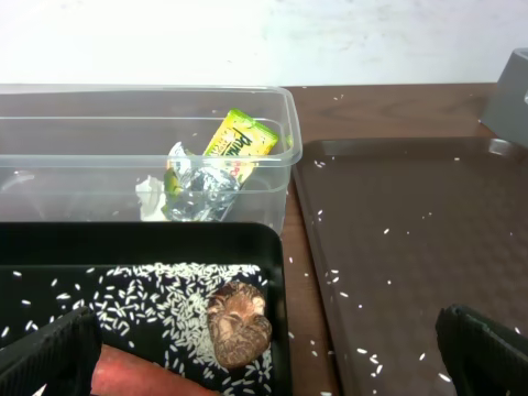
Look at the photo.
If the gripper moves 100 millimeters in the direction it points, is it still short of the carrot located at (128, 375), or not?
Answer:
No.
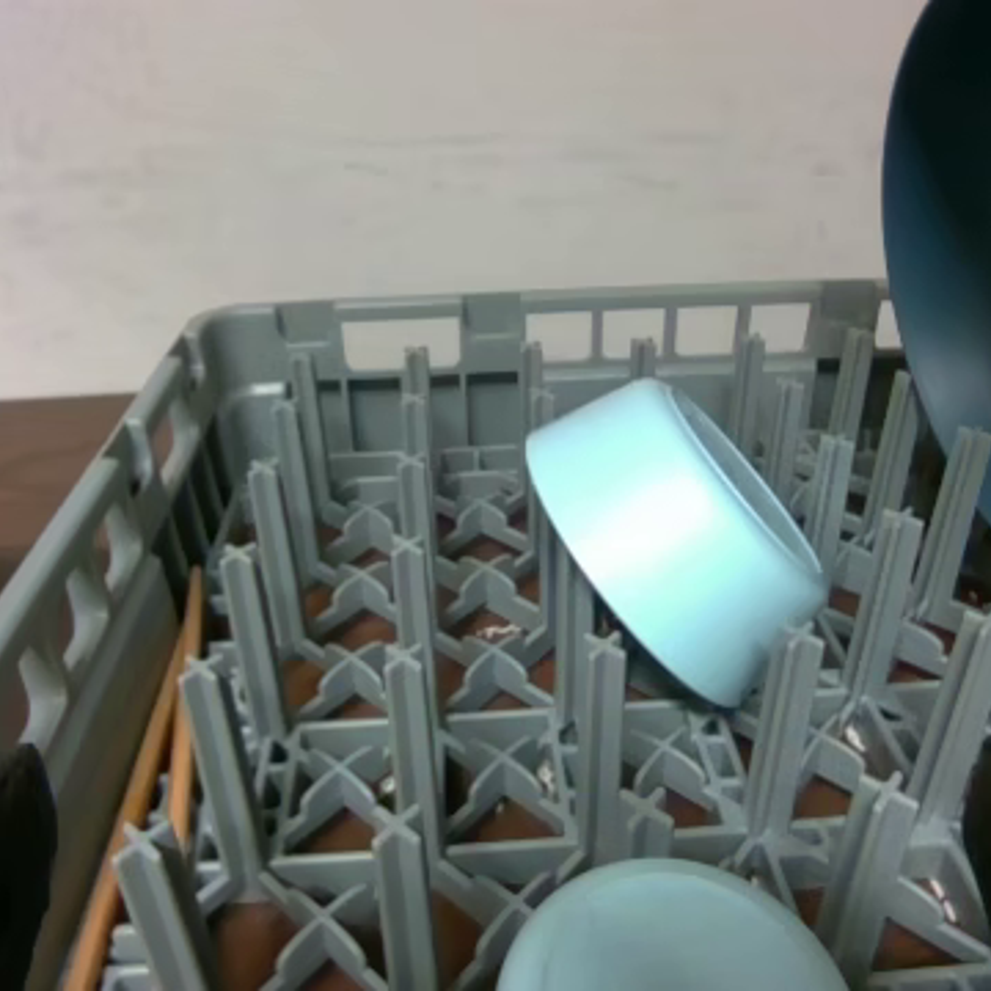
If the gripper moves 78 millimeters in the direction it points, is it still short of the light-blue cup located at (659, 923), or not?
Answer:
No.
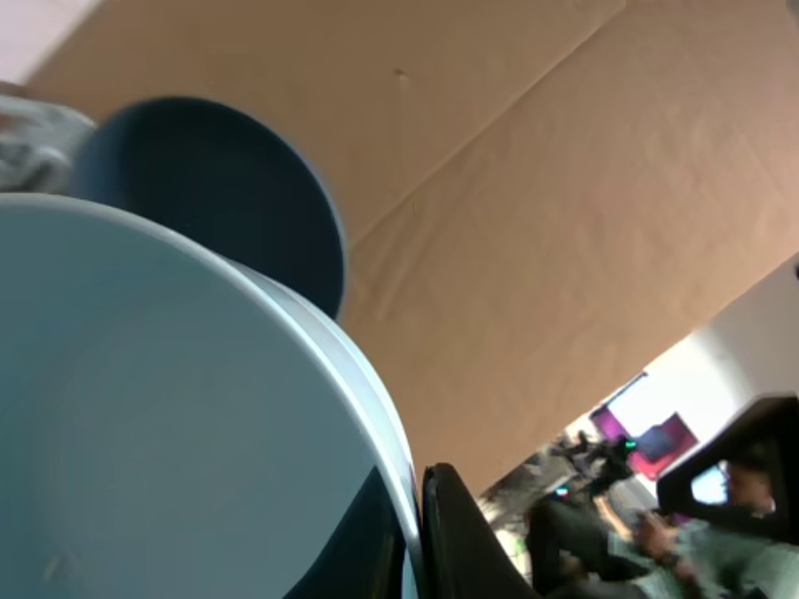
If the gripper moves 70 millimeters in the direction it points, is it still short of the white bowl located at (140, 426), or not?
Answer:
No.
